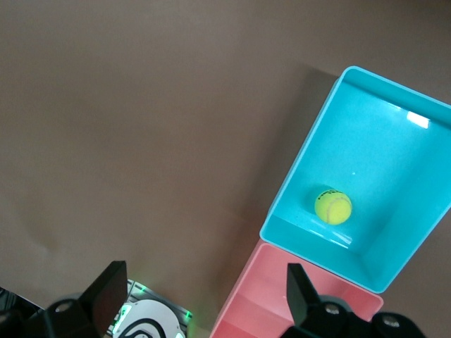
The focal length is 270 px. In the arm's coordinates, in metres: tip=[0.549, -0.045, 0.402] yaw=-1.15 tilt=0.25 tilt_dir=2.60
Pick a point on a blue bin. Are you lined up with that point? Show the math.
Blue bin: pixel (297, 190)
Spot straight below the gripper: (261, 148)
Offset right in the image ≈ 0.075 m
Offset up in the image ≈ -0.085 m
Image right, in the arm's axes = (cos(yaw), sin(yaw)) = (cos(-1.15), sin(-1.15)) = (0.408, -0.913)
Image up, in the arm's axes = (-sin(yaw), cos(yaw)) = (0.913, 0.408)
Move = offset right × image right + offset up × image up = 0.075 × (0.408, -0.913) + (-0.085) × (0.913, 0.408) = (-0.047, -0.103) m
New position = tip + move = (0.549, -0.045) + (-0.047, -0.103) = (0.502, -0.148) m
Length of the move = √((-0.047)² + (-0.103)²) = 0.113 m
Lined up (within 0.02 m)? 0.113 ≥ 0.02, so no
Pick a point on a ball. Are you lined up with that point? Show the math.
Ball: pixel (332, 207)
Spot straight below the gripper: (261, 148)
Offset right in the image ≈ 0.135 m
Offset up in the image ≈ -0.093 m
Image right, in the arm's axes = (cos(yaw), sin(yaw)) = (cos(-1.15), sin(-1.15)) = (0.408, -0.913)
Image up, in the arm's axes = (-sin(yaw), cos(yaw)) = (0.913, 0.408)
Move = offset right × image right + offset up × image up = 0.135 × (0.408, -0.913) + (-0.093) × (0.913, 0.408) = (-0.030, -0.161) m
New position = tip + move = (0.549, -0.045) + (-0.030, -0.161) = (0.519, -0.206) m
Length of the move = √((-0.030)² + (-0.161)²) = 0.164 m
Lined up (within 0.02 m)? 0.164 ≥ 0.02, so no
